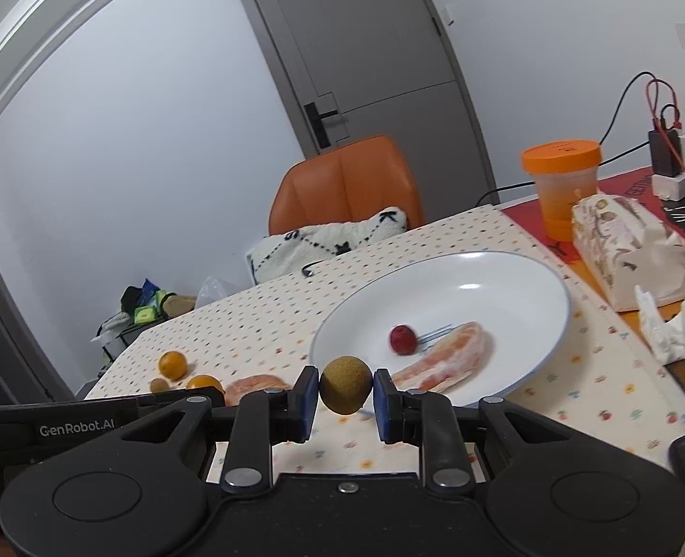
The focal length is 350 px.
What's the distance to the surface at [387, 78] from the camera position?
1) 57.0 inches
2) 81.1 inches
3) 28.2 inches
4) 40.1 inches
1
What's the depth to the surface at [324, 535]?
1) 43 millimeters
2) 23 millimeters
1
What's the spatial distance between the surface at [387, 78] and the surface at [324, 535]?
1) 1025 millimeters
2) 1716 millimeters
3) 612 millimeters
2
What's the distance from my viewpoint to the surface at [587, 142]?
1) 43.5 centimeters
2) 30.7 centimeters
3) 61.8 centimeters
2
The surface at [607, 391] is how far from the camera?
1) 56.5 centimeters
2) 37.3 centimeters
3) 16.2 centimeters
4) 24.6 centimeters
3
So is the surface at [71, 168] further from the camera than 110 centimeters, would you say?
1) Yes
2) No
1
